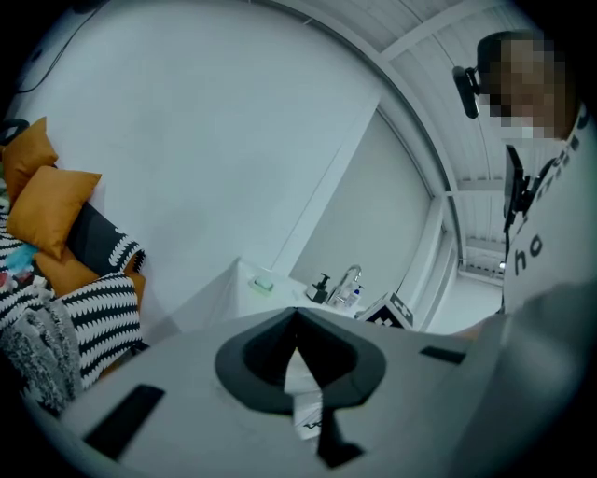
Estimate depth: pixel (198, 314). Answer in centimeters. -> About 52.7 cm.
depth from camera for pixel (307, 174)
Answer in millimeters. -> About 637 mm.
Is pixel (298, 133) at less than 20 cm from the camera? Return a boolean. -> False
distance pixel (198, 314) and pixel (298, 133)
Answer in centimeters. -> About 97.6 cm.
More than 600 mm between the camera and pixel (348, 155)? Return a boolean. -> True
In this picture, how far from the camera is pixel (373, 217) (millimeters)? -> About 1082 mm.
